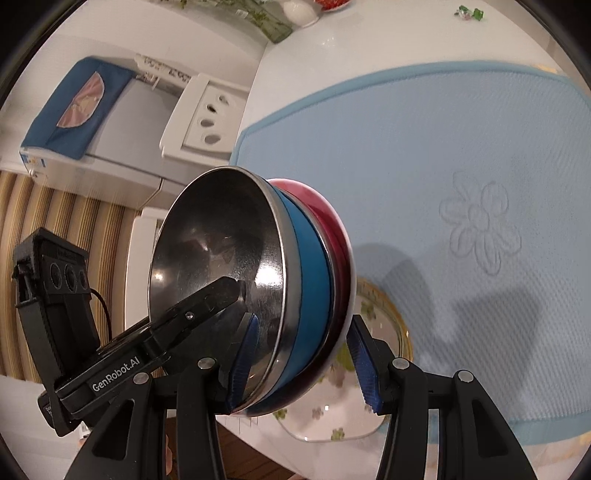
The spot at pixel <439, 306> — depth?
About 7.1 inches.
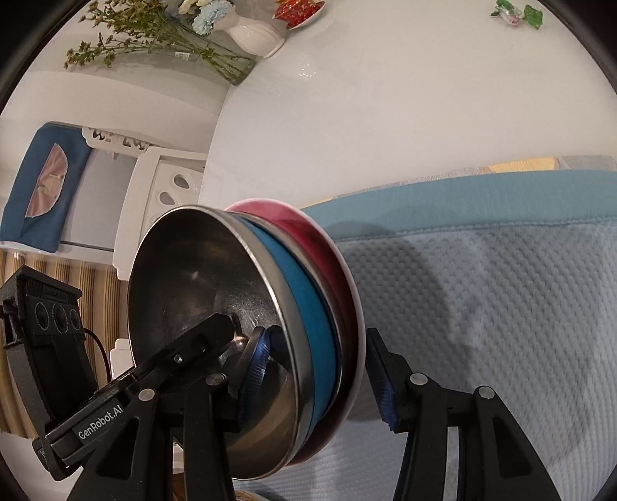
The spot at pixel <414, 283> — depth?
About 5.4 inches.
